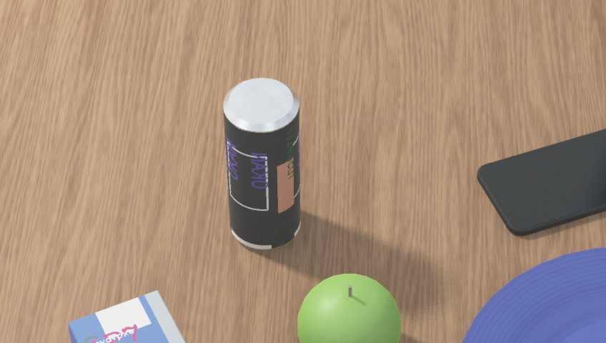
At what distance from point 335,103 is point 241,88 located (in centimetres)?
19.1

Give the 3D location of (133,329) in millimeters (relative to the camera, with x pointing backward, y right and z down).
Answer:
(-1120, -112, 104)

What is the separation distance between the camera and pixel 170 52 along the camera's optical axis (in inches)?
55.23

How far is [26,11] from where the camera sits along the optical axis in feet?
4.718

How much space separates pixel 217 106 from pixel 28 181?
0.165 metres

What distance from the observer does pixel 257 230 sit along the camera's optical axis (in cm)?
123.7

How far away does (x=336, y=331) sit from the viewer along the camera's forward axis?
1.134 meters

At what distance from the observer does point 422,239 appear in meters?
1.264

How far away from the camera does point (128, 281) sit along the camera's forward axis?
4.063 feet

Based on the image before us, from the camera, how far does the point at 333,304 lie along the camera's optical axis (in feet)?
3.743

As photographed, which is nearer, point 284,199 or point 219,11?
point 284,199

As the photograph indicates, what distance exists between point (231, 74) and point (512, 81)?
0.229 metres

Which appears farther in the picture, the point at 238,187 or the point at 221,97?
the point at 221,97

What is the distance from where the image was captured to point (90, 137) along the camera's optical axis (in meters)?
1.337

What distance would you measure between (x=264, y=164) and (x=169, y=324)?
137 mm

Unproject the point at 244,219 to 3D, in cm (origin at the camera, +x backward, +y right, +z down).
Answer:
(-123.3, -4.2, 3.5)

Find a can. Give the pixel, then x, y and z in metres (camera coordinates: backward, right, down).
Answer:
(263,162), at (-1.182, -0.028, -0.006)

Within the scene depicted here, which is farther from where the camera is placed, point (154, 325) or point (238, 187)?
point (238, 187)
